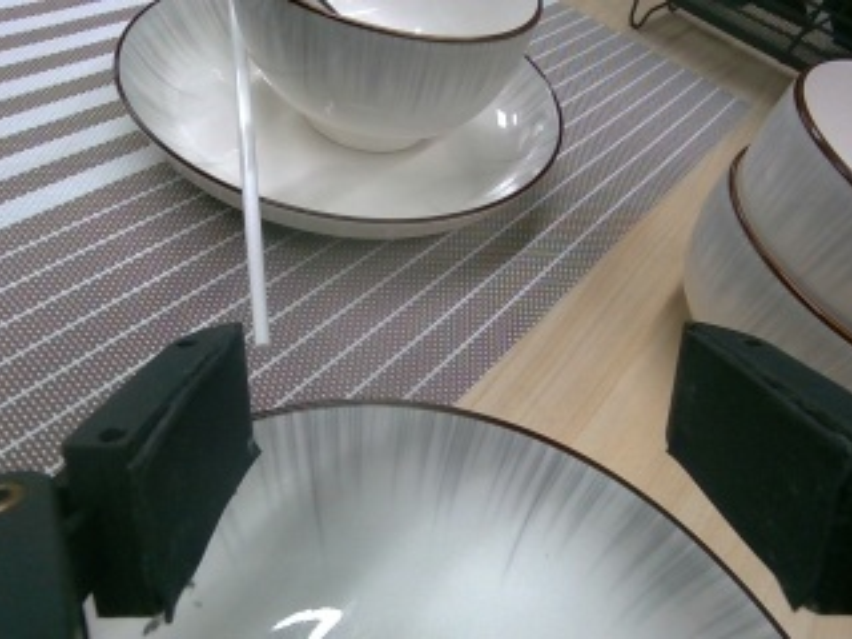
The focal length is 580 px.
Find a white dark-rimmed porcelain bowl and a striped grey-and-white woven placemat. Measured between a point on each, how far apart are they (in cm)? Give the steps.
White dark-rimmed porcelain bowl: pixel (387, 73), depth ≈ 18.6 cm
Striped grey-and-white woven placemat: pixel (41, 256), depth ≈ 19.2 cm
Difference across the image ≈ 13.0 cm
Depth difference = 19.2 - 18.6 = 0.6 cm
Total distance = √(difference across the image² + depth difference²) = √(13.0² + 0.6²) = 13.0 cm
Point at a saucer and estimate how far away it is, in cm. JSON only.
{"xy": [344, 193], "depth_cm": 22.8}
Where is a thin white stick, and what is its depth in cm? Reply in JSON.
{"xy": [254, 232], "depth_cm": 16.9}
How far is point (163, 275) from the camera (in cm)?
19.7
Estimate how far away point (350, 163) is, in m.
0.239
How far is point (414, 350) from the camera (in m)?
0.198
